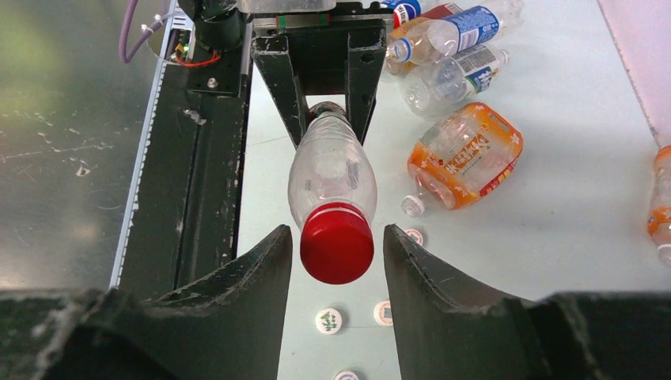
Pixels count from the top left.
Q: Would the red cap at pixel (336, 237) remain out of reach after the fingertips travel 0.04 m straight toward it? Format: JSON
A: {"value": false}
Q: Tell me if the bottle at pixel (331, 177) is up or down from the red cap at pixel (336, 237) in this photo. Format: JSON
A: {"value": "up"}
